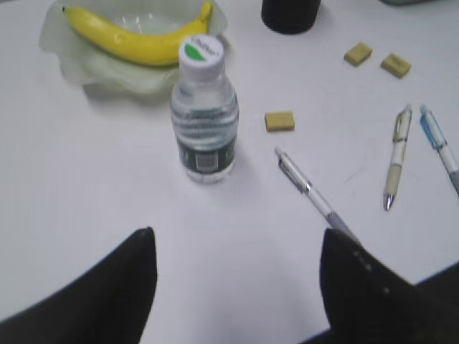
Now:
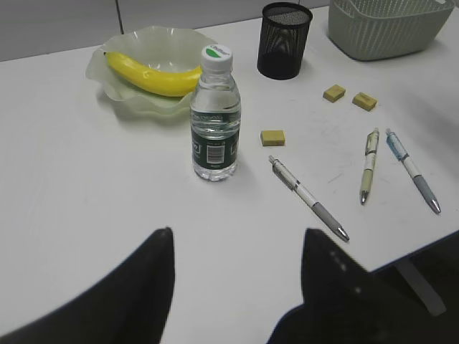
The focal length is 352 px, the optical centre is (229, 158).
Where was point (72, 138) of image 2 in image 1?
[33, 128]
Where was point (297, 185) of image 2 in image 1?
[308, 188]
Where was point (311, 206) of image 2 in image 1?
[325, 216]
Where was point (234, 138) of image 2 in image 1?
[229, 146]
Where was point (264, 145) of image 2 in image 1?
[269, 130]
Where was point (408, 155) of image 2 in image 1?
[446, 143]
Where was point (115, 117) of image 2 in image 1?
[85, 96]
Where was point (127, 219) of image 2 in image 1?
[104, 241]
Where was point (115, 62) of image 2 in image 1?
[78, 22]
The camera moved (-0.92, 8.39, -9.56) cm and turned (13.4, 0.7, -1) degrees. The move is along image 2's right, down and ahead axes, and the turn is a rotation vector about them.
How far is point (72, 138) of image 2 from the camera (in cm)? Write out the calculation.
In image 1: (33, 128)
Lens distortion: small
With the camera's turn undone = (33, 128) rotated by (-13.4, -0.7, 1) degrees = (26, 207)
Disparity in y = 207 − 138 = 69 px
Pixels from centre = 207 − 158 = 49 px
Depth = (focal length × move down − pixels from centre × move ahead) ÷ disparity = (352 × 8.39 − 49 × (-9.56)) ÷ 69 = (2953.28 − (-468.44)) ÷ 69 = 3421.72 ÷ 69 = 49.6 cm
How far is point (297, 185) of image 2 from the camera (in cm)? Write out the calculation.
In image 1: (308, 188)
Lens distortion: small
With the camera's turn undone = (308, 188) rotated by (-13.4, -0.7, 1) degrees = (306, 275)
Disparity in y = 275 − 185 = 90 px
Pixels from centre = 275 − 158 = 117 px
Depth = (focal length × move down − pixels from centre × move ahead) ÷ disparity = (352 × 8.39 − 117 × (-9.56)) ÷ 90 = (2953.28 − (-1118.52)) ÷ 90 = 4071.8 ÷ 90 = 45.2 cm
